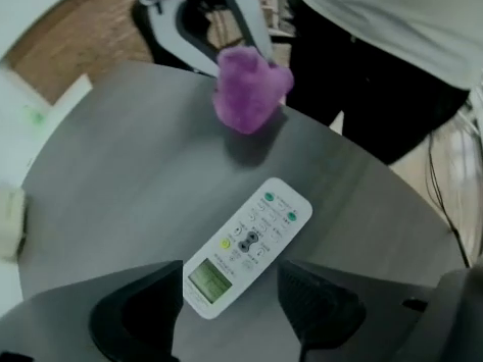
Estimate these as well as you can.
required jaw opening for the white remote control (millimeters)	48
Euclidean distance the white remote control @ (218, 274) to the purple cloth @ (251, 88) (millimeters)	147
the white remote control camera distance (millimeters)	116
